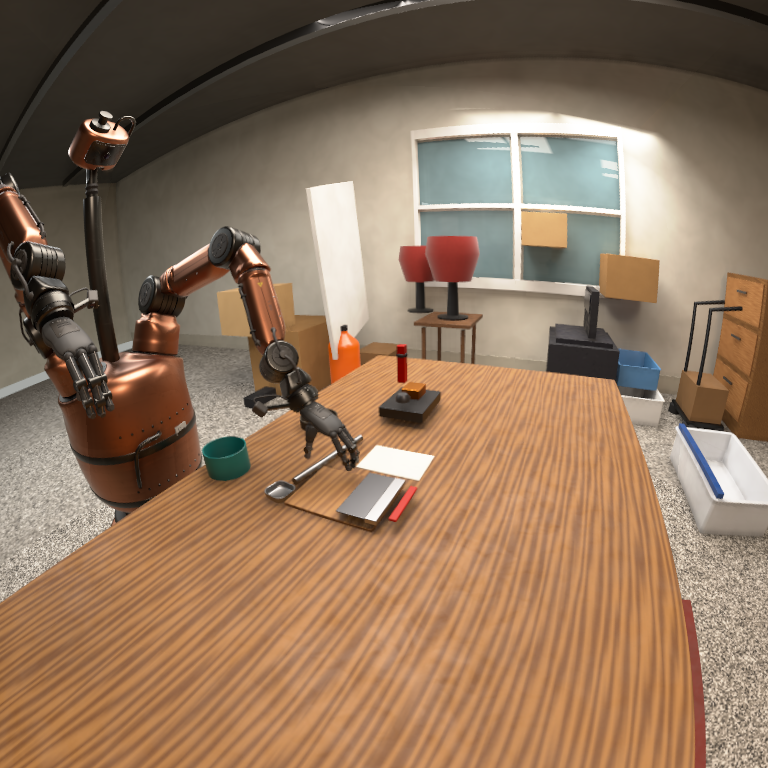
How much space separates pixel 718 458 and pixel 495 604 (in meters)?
2.533

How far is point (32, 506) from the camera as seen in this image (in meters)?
1.609

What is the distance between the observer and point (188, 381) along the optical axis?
3839 mm

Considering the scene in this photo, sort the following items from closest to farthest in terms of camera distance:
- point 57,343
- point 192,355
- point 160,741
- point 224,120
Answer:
1. point 160,741
2. point 57,343
3. point 224,120
4. point 192,355

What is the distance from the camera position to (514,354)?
11.727 feet

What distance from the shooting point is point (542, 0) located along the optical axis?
1.543 metres

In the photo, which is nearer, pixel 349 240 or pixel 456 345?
pixel 349 240

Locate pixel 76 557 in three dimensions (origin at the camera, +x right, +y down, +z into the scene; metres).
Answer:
(-0.546, 0.308, 0.468)

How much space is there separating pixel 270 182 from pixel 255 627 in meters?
4.731

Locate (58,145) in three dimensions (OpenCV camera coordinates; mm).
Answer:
(-4129, -3026, 2858)

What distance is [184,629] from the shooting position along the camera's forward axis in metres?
0.385

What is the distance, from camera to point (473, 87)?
9.193 ft

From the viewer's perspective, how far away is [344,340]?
3038 millimetres

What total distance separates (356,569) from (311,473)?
0.273 metres

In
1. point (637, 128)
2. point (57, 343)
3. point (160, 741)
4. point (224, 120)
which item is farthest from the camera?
point (224, 120)

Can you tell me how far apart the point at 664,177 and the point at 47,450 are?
5864 millimetres

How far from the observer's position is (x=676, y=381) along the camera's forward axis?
2.913 m

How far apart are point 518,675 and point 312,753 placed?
9.51 inches

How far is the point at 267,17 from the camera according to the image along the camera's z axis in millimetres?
1818

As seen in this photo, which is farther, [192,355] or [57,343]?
[192,355]

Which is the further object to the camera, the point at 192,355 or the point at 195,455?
the point at 192,355

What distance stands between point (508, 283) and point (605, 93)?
2153 mm

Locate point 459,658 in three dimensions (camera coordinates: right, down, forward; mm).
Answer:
(89, 323, 361)
